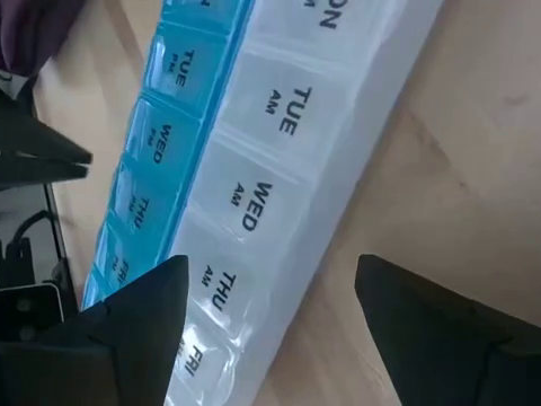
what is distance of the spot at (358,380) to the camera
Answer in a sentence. The distance from the camera to the spot at (358,380) is 117 mm.
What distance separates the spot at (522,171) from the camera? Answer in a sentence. The spot at (522,171) is at a depth of 94 mm.
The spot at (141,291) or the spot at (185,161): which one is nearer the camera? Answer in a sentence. For the spot at (141,291) versus the spot at (185,161), closer to the camera is the spot at (141,291).
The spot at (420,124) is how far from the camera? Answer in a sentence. The depth of the spot at (420,124) is 108 mm.
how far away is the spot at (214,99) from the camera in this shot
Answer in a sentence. Judging by eye, the spot at (214,99) is 115 mm from the camera.
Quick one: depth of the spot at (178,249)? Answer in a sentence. The spot at (178,249) has a depth from the camera of 124 mm.
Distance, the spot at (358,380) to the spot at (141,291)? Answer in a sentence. The spot at (141,291) lies at a distance from the spot at (358,380) of about 78 mm.
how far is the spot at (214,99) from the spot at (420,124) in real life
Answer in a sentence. The spot at (214,99) lies at a distance from the spot at (420,124) of about 62 mm.
